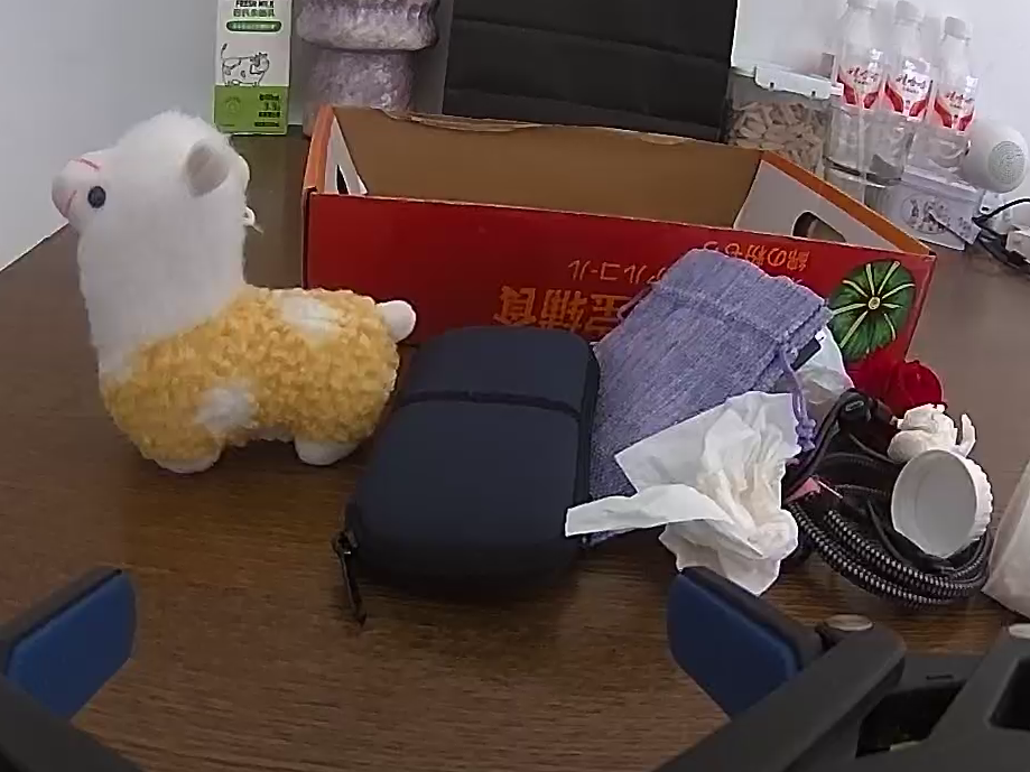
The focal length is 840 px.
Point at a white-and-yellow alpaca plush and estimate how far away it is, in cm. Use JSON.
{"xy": [231, 334], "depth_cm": 26.9}
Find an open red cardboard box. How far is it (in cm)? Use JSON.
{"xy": [590, 278], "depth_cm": 37.4}
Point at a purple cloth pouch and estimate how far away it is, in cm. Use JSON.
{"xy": [713, 345], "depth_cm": 29.0}
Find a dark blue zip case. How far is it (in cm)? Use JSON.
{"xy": [478, 468], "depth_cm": 25.3}
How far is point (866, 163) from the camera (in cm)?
67.2
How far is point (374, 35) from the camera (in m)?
0.701
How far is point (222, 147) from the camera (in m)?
0.243
